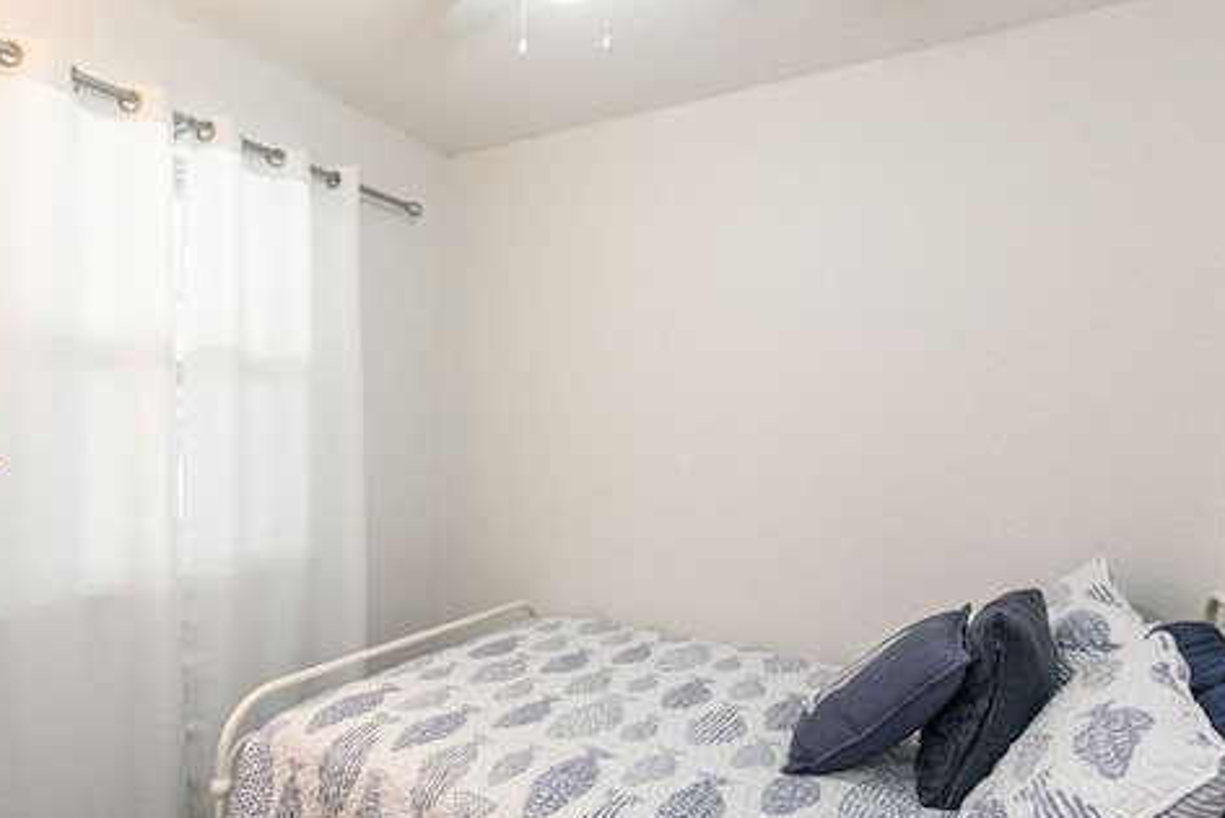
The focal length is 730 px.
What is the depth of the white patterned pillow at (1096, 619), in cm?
152.9
